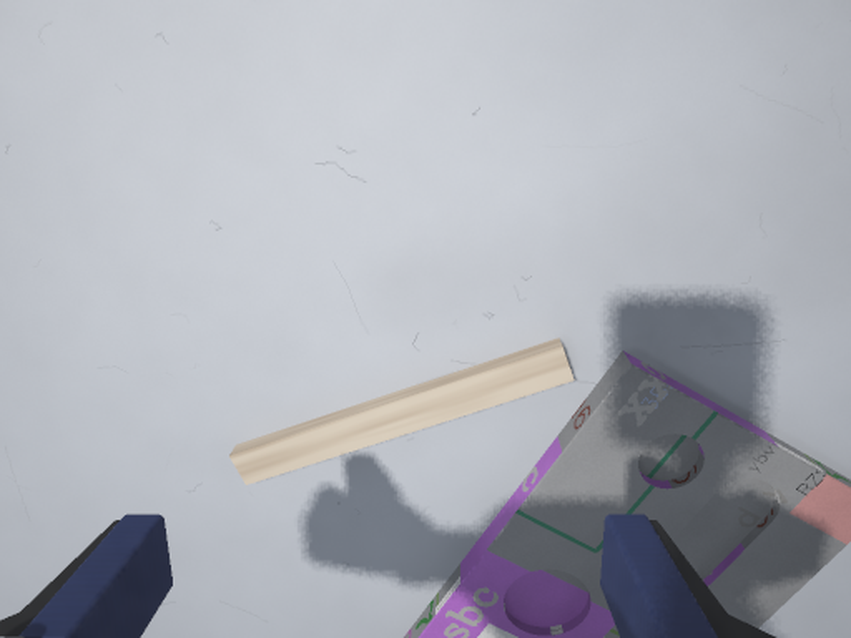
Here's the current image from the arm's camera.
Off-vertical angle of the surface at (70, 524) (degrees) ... 90
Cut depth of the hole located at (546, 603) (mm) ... 4
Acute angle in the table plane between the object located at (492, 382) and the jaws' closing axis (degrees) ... 21
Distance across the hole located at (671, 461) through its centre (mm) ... 21
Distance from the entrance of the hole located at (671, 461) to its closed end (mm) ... 5
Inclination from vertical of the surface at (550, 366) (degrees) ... 90
